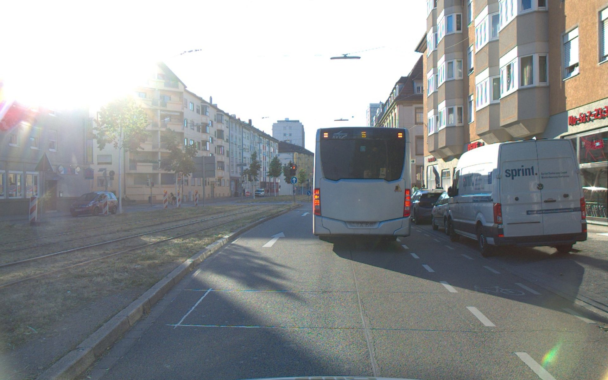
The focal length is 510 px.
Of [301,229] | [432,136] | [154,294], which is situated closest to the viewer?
[154,294]

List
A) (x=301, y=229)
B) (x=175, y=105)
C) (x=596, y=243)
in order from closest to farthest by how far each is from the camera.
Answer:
(x=596, y=243) < (x=301, y=229) < (x=175, y=105)

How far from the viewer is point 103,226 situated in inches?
861

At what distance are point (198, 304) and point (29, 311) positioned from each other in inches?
79.9

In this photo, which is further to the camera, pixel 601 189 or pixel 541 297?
pixel 601 189

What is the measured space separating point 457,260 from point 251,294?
581cm

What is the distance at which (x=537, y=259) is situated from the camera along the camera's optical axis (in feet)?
36.6

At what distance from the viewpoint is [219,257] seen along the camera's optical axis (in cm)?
1182

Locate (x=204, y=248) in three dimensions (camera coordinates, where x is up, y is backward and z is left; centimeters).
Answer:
(-143, -1240, 254)

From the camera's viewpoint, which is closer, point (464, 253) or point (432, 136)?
point (464, 253)

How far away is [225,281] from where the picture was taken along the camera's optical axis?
28.2 ft

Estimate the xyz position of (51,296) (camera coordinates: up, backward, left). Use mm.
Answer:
(-1428, -6971, 3510)

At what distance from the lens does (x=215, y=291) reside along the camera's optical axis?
780cm

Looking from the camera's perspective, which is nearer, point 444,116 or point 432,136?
point 444,116

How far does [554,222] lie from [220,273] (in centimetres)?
709

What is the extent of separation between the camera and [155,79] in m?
70.3

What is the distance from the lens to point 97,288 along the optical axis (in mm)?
7617

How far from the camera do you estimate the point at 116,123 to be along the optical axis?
94.8 ft

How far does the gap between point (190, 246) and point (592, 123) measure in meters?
13.2

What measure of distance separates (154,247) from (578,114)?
14449mm

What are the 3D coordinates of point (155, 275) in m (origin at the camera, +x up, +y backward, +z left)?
(-1.39, -8.41, 2.53)

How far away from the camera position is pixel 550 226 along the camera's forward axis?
10941 millimetres

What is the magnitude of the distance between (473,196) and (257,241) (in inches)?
255
